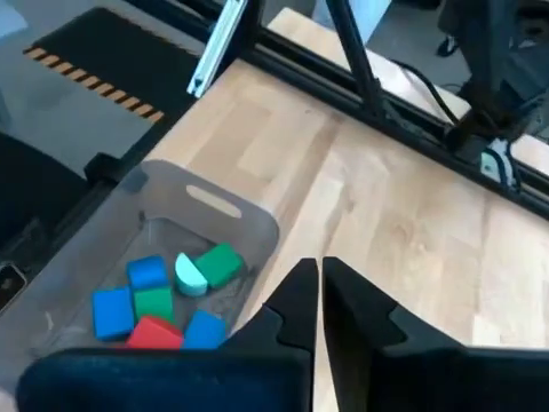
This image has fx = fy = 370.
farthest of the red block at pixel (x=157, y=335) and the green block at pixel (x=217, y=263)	green block
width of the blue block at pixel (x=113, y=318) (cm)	3.0
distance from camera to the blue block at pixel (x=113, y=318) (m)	0.296
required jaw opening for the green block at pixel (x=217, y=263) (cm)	3.7
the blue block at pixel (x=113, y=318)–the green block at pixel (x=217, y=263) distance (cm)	9.8
